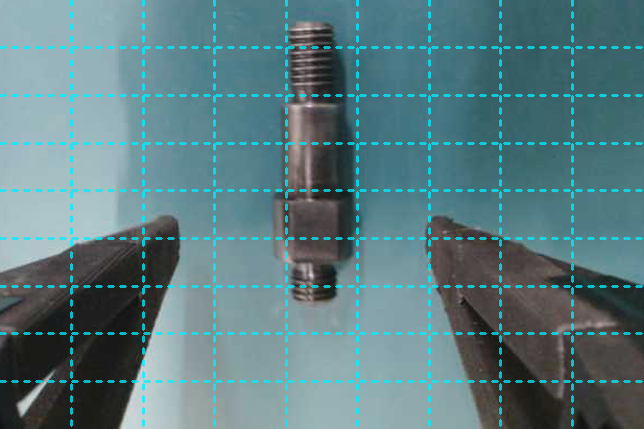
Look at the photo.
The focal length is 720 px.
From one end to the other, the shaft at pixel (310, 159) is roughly 57 millimeters.
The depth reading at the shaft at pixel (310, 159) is 144 millimeters.
